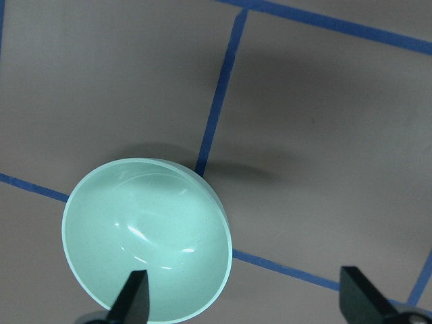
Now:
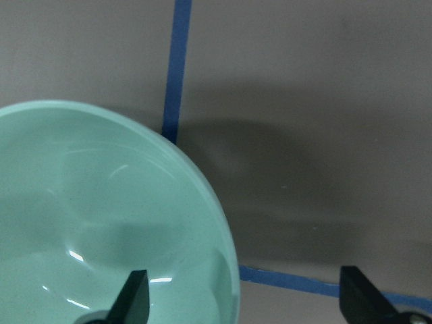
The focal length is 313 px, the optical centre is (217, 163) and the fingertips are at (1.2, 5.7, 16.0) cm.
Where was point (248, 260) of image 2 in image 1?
[238, 246]
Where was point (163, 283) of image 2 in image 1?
[187, 252]
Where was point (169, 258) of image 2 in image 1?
[192, 238]
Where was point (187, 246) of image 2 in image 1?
[203, 233]
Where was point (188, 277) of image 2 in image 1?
[202, 251]
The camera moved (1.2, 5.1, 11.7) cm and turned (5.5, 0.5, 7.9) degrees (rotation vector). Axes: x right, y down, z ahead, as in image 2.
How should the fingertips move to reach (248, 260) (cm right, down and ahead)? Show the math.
Match in image 1: (238, 246)
Lens distortion: small
With the camera's turn undone = (238, 246) rotated by (-5.5, -0.5, -7.9) degrees = (250, 275)
Parallax in y = 275 - 260 = 15 px
Pixels from centre = 275 - 163 = 112 px
Depth = (focal length * move down - pixels from centre * move ahead) / parallax = (313 * 5.1 - 112 * 11.7) / 15 = (1596.3 - 1310.4) / 15 = 285.9 / 15 = 19.1 cm
Right of the camera = (x - centre x) * depth / focal length = (248 - 217) * 19.1 / 313 = 1.9 cm
Down from the camera = (y - centre y) * depth / focal length = (260 - 163) * 19.1 / 313 = 5.9 cm
Offset = (right, down, depth) - fingertips = (1.9, 5.9, 19.1) - (1.2, 5.7, 16.0) = (0.7, 0.2, 3.1) cm
Between the fingers? no
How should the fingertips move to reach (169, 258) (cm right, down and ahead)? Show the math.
Match in image 1: (192, 238)
Lens distortion: small
With the camera's turn undone = (192, 238) rotated by (-5.5, -0.5, -7.9) degrees = (201, 274)
Parallax in x = 201 - 169 = 32 px
Pixels from centre = 201 - 217 = -16 px
Depth = (focal length * move right - pixels from centre * move ahead) / parallax = (313 * 1.2 - (-16) * 11.7) / 32 = (375.6 - (-187.2)) / 32 = 562.8 / 32 = 17.6 cm
Right of the camera = (x - centre x) * depth / focal length = (169 - 217) * 17.6 / 313 = -2.7 cm
Down from the camera = (y - centre y) * depth / focal length = (258 - 163) * 17.6 / 313 = 5.3 cm
Offset = (right, down, depth) - fingertips = (-2.7, 5.3, 17.6) - (1.2, 5.7, 16.0) = (-3.9, -0.4, 1.6) cm
Between the fingers? no
